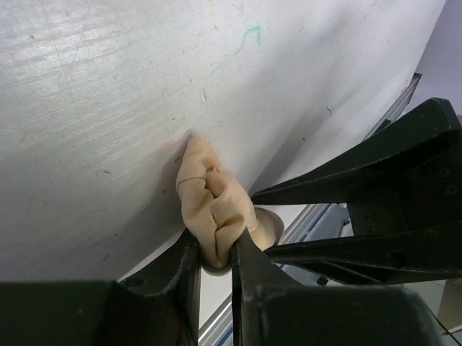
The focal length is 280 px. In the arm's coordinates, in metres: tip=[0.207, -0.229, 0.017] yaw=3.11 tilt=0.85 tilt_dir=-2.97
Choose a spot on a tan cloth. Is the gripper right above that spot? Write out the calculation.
Tan cloth: pixel (217, 207)
Where the gripper would land: (200, 208)
Gap right in the image ≈ -0.017 m (measured parallel to the ground, though from here the point appears right of the landing spot)
Gap up in the image ≈ 0.034 m
Image right, in the arm's axes = (cos(yaw), sin(yaw)) = (cos(3.11), sin(3.11)) = (-1.000, 0.032)
Image up, in the arm's axes = (-sin(yaw), cos(yaw)) = (-0.032, -1.000)
Move = gap right × image right + gap up × image up = -0.017 × (-1.000, 0.032) + 0.034 × (-0.032, -1.000) = (0.016, -0.035) m
New position = tip + move = (0.207, -0.229) + (0.016, -0.035) = (0.223, -0.264) m
Distance to move = √(0.016² + (-0.035)²) = 0.038 m
Lined up (within 0.02 m)? 0.038 ≥ 0.02, so no
